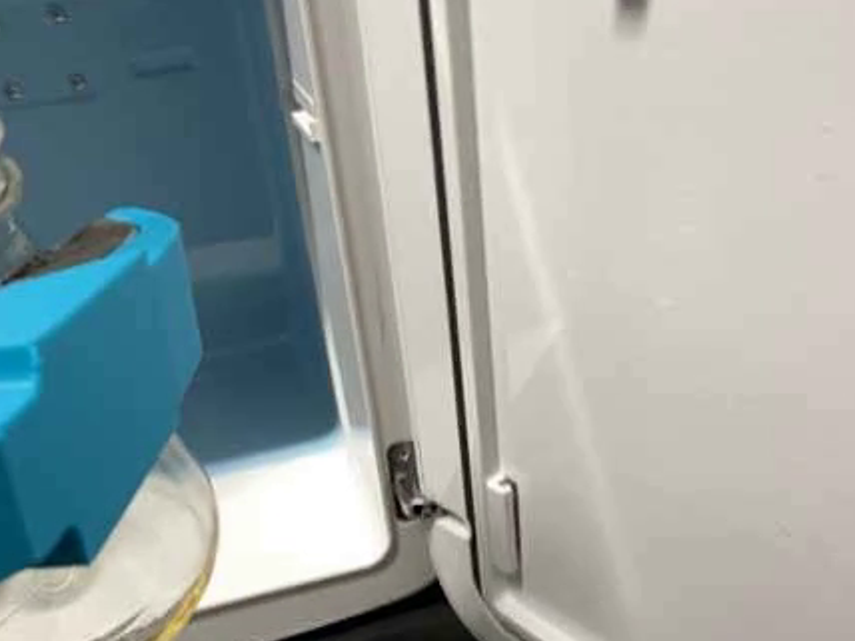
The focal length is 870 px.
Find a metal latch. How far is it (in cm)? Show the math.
Pixel: (402, 458)
Edges: (390, 445), (423, 520)
Apparent size = √((423 − 390)² + (520 − 445)²) = 82 px
Actual size ≈ 2.8 cm
Distance = focal length × actual size / apparent size = 870 × 2.8 / 82 = 29.7 cm
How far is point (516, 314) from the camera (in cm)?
23.0
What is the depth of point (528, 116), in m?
0.205
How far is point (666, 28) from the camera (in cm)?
17.0
